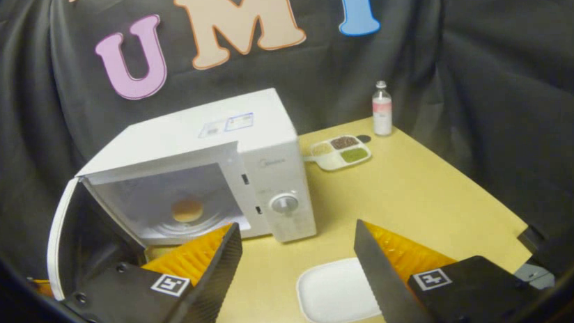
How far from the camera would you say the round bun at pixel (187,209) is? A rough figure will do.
45 centimeters
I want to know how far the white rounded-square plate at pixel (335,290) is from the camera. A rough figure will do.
30 centimeters
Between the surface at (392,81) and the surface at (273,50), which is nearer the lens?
the surface at (273,50)
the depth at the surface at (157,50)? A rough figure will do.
53 centimeters
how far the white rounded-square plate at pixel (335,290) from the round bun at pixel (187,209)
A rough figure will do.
35 centimeters
